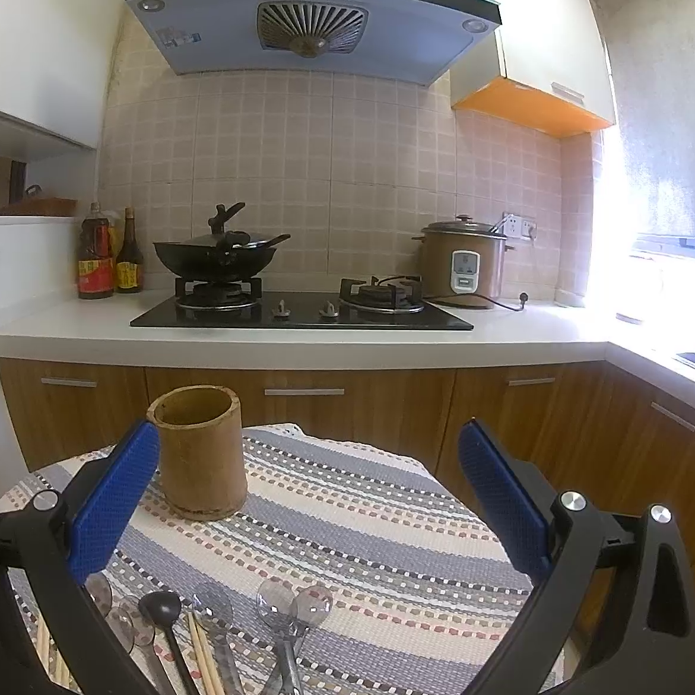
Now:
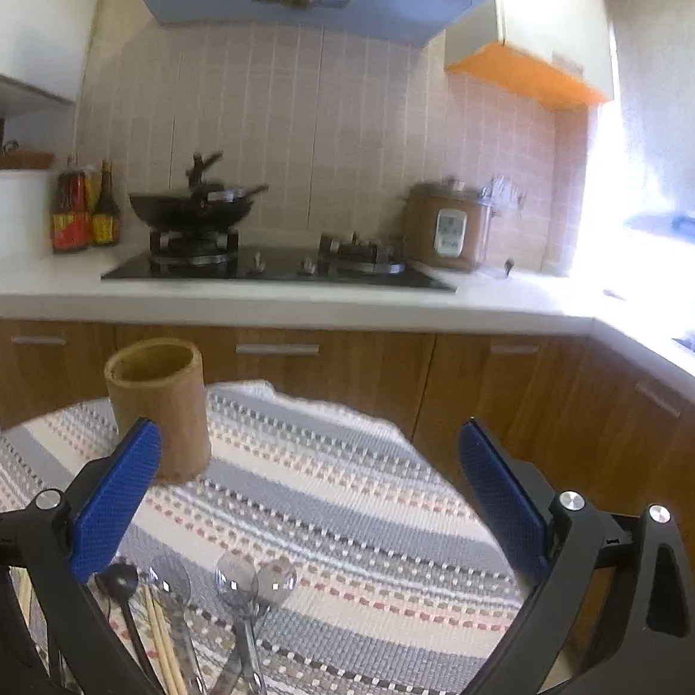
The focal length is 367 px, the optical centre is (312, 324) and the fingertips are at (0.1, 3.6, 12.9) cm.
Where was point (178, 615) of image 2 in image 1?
[220, 638]
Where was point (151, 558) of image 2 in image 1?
[193, 587]
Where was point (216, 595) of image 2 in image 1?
[257, 619]
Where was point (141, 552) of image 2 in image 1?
[183, 582]
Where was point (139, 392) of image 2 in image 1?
[180, 434]
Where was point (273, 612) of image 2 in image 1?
[312, 633]
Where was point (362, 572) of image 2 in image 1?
[394, 594]
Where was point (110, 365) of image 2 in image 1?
[152, 409]
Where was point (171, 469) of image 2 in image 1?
[210, 506]
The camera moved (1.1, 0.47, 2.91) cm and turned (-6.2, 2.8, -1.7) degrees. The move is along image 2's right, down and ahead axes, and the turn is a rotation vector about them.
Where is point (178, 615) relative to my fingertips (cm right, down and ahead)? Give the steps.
In image 1: (220, 638)
Lens distortion: too large to triangulate
Estimated depth ≈ 20.1 cm
Right of the camera ≈ -10.3 cm
Down from the camera ≈ 22.4 cm
Offset = (right, down, depth) - fingertips = (-10.3, 22.4, 20.1) - (0.1, 3.6, 12.9) = (-10.4, 18.8, 7.2) cm
Is that point where the fingertips would close? no
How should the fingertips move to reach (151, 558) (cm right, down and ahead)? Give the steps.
In image 1: (193, 587)
Lens distortion: too large to triangulate
Estimated depth ≈ 24.6 cm
Right of the camera ≈ -13.9 cm
Down from the camera ≈ 20.2 cm
Offset = (right, down, depth) - fingertips = (-13.9, 20.2, 24.6) - (0.1, 3.6, 12.9) = (-14.0, 16.6, 11.7) cm
Is that point where the fingertips would close? no
